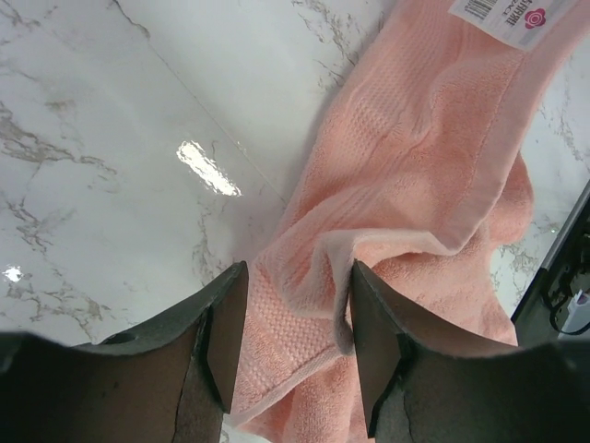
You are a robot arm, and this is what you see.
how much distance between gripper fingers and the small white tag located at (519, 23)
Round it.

About 7in from the small white tag located at (519, 23).

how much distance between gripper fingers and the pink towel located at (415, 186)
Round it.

About 4in from the pink towel located at (415, 186).

